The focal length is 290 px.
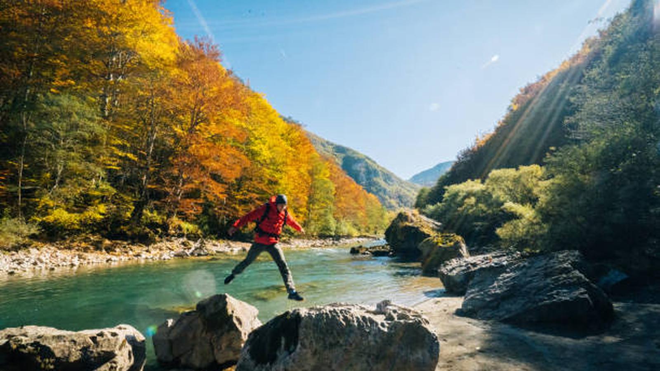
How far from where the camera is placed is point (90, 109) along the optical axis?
48.1 feet

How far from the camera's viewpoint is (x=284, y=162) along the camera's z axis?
30.3 meters

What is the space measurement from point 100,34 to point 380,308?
22333mm

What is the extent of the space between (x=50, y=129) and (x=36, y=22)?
6416mm

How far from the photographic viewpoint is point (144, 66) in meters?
18.5

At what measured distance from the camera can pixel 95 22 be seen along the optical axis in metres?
16.6

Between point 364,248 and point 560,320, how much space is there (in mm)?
21863

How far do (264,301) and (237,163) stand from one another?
635 inches

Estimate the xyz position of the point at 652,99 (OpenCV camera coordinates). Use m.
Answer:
(9.15, -2.43, 8.20)

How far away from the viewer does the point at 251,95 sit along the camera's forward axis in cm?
2986

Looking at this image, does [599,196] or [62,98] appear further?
[62,98]

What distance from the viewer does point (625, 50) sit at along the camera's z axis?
12.3 metres

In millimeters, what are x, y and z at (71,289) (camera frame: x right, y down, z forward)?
(-7993, 3239, 8953)

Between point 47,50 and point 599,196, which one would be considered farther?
point 47,50

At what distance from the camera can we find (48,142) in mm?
13148

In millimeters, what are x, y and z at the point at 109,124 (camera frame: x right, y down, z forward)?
(-12694, -3496, 16609)

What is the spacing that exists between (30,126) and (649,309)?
21404mm

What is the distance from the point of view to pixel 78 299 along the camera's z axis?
8125mm

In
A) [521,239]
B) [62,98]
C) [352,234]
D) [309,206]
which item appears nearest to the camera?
[521,239]

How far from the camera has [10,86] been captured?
1409 centimetres

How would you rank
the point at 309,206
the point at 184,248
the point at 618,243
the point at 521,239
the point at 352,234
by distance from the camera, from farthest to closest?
the point at 352,234 > the point at 309,206 > the point at 184,248 > the point at 521,239 > the point at 618,243

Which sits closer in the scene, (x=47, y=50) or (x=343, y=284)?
(x=343, y=284)

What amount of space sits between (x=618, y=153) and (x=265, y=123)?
26.7 m
